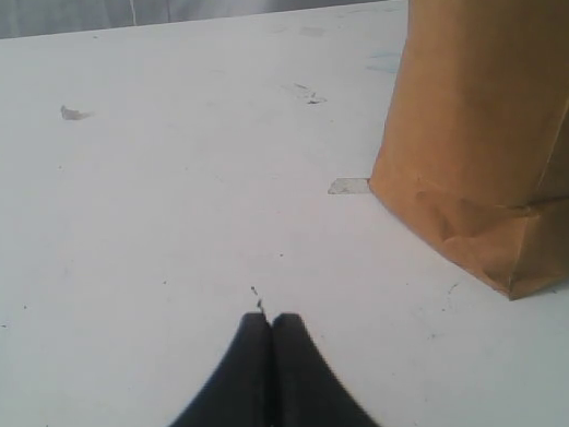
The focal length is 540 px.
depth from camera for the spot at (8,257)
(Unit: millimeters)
The spot at (8,257) sits about 345 mm away.
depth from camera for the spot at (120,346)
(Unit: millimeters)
Depth: 292 mm.
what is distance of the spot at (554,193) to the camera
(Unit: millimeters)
I'd estimate 302 mm.
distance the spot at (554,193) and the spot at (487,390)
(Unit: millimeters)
I get 112 mm.
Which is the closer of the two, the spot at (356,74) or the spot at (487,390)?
The spot at (487,390).
